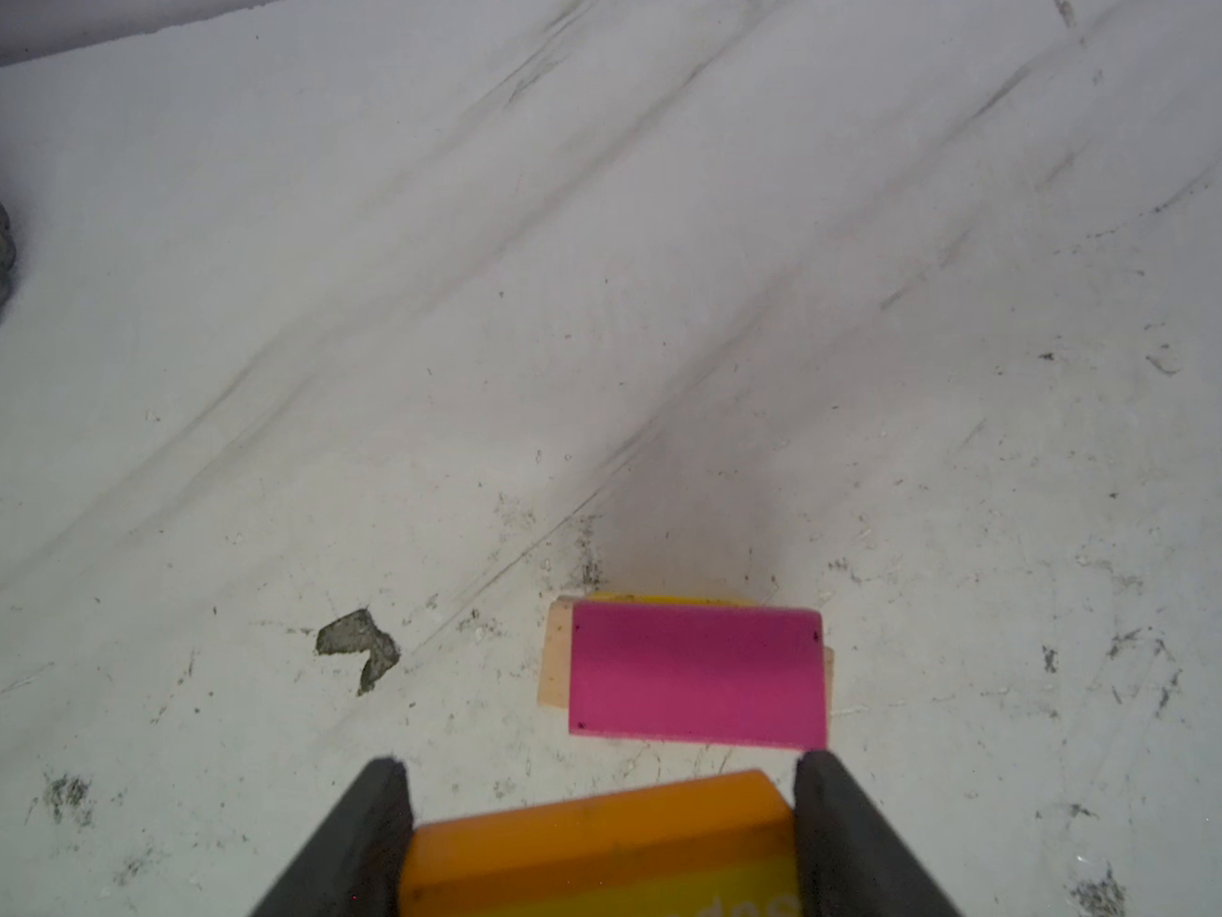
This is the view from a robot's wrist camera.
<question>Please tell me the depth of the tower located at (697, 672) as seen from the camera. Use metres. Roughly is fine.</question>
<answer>~0.15 m</answer>
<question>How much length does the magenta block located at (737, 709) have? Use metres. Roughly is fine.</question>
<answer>~0.06 m</answer>
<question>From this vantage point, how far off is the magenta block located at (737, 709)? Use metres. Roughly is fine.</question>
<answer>~0.15 m</answer>
